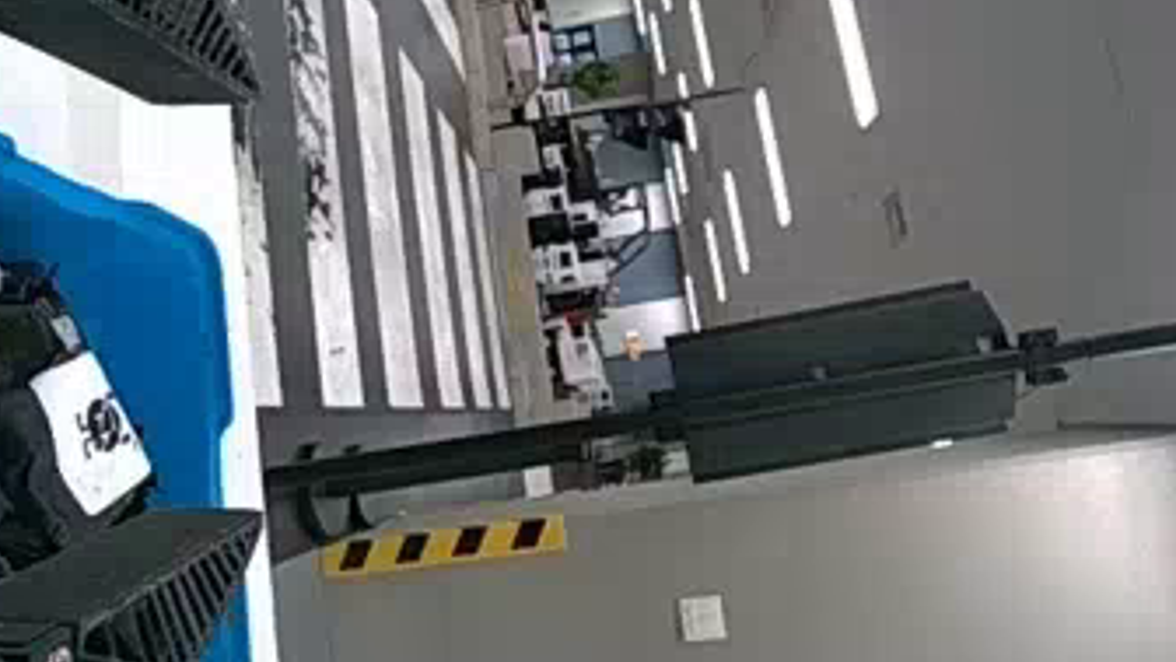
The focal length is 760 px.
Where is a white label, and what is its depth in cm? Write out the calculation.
Location: (96, 443)
Endpoints: (56, 370), (119, 495)
Size in pixels = √((119 − 56)² + (495 − 370)²) = 140 px
Actual size ≈ 6.5 cm
Distance = focal length × actual size ÷ size in pixels = 760 × 6.5 ÷ 140 = 35.3 cm
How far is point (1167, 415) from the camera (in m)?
2.34
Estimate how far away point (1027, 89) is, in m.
2.87
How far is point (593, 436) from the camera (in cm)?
164.1
